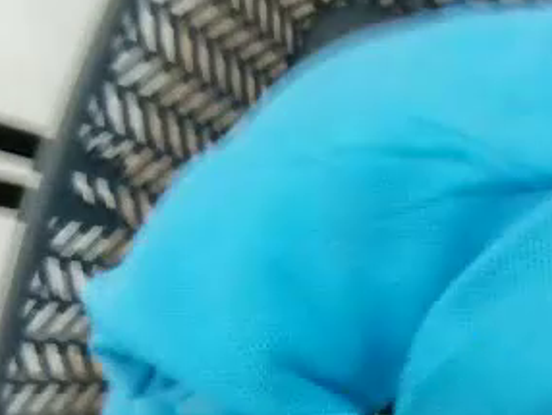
### Checking: how far is the point at x=331, y=396 from my camera right now? Give it in centimeters. Roughly is fine.
About 13 cm.

### Please determine how far apart the point at x=464, y=193 and the point at x=331, y=396 are. Give it in centimeters. Roughly is fine.
About 5 cm.

### Looking at this photo, what's the depth of the point at x=414, y=159? Give it in centimeters. Roughly is fine.
About 13 cm.

### In this picture, how far from the camera is the point at x=275, y=136? Give it in centimeters. Roughly is fine.
About 14 cm.

### Tell me the distance from the viewpoint to the point at x=292, y=203. Give it in centimeters. Roughly is fine.
About 13 cm.

### What is the depth value of the point at x=441, y=130? Give it in centimeters. Roughly is fine.
About 13 cm.

### Can you estimate how far the point at x=441, y=130 is from the point at x=292, y=203? Give it in centimeters. Roughly is fine.
About 3 cm.

